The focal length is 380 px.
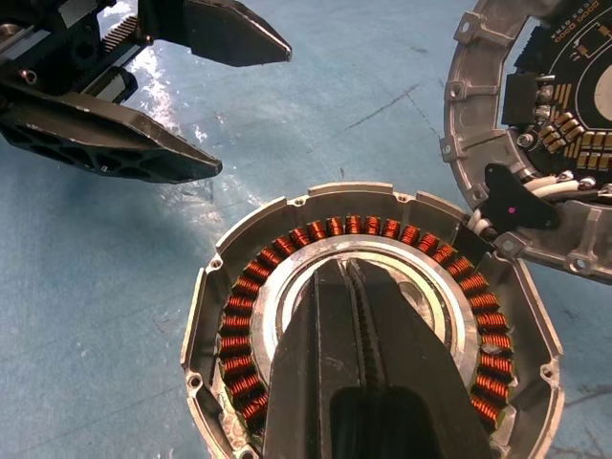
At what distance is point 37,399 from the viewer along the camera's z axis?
12.7cm

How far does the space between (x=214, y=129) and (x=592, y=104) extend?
171 mm

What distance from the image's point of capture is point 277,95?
0.755 feet

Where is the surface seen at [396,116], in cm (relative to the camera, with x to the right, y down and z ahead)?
(5.5, -6.4, 21.2)

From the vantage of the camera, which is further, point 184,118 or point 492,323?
point 184,118

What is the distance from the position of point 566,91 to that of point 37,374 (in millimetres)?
188

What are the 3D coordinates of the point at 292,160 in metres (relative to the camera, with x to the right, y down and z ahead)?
(-0.004, -0.035, 0.193)

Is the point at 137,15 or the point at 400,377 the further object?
the point at 137,15

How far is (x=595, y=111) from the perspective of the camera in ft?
0.31

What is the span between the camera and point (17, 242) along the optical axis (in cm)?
16.8

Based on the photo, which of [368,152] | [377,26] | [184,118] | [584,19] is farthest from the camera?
[377,26]

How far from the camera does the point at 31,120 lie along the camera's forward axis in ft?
0.39

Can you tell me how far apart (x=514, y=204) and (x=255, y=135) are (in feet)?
0.46

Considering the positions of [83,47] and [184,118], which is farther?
[184,118]

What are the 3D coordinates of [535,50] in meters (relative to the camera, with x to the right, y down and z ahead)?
(0.065, -0.049, 0.102)

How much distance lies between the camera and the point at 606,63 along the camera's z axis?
3.57 inches

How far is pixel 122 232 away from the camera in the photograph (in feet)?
0.56

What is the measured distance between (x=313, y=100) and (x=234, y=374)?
0.17m

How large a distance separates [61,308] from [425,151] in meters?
0.18

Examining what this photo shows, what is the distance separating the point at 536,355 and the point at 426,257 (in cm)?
3.8

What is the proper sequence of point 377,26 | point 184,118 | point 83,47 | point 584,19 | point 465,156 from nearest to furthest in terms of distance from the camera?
point 584,19 → point 465,156 → point 83,47 → point 184,118 → point 377,26

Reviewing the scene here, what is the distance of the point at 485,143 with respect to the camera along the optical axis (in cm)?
11.3

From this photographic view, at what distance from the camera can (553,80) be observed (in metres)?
0.10
